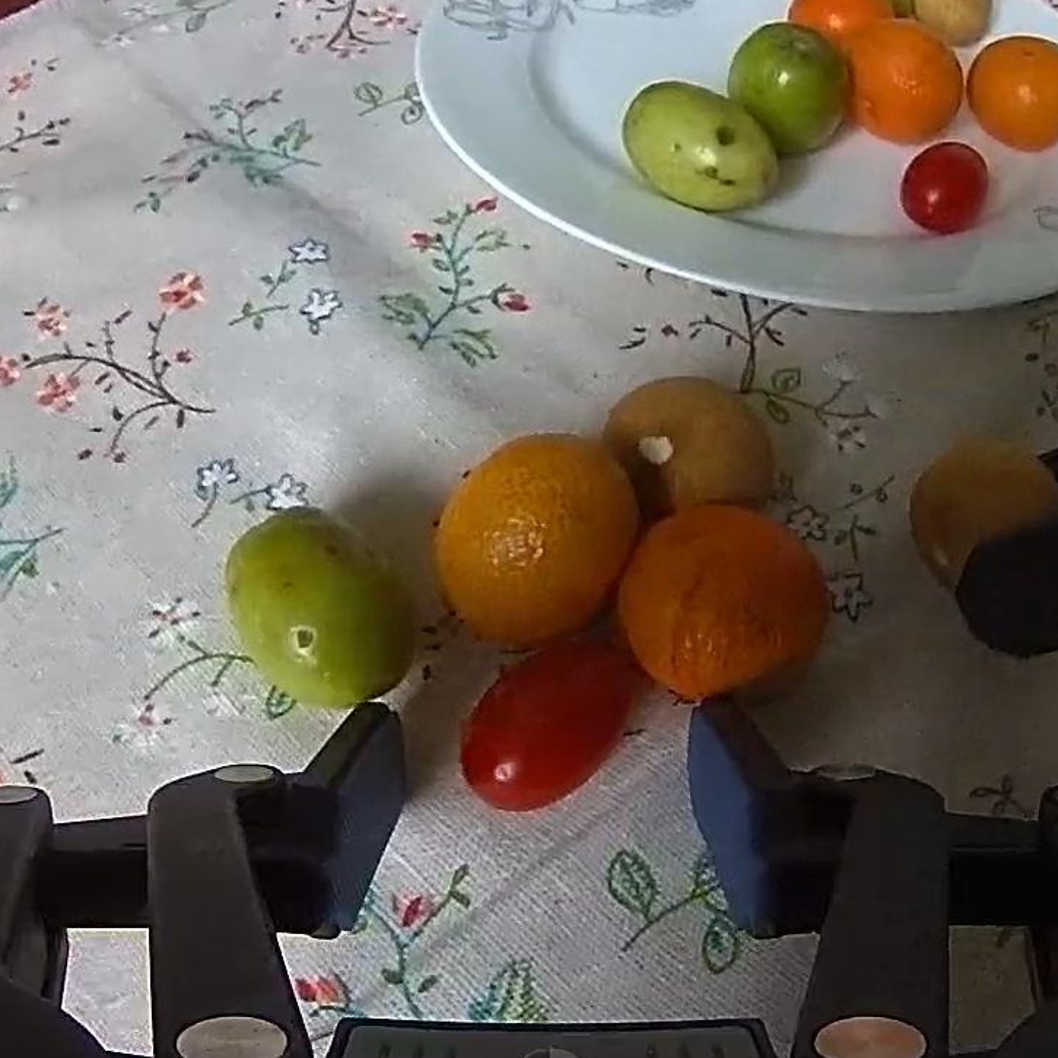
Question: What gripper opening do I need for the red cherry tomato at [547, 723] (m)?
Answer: 0.020 m.

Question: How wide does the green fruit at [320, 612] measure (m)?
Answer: 0.034 m.

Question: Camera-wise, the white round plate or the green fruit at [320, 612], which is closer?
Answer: The green fruit.

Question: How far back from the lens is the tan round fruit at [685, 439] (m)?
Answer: 0.180 m.

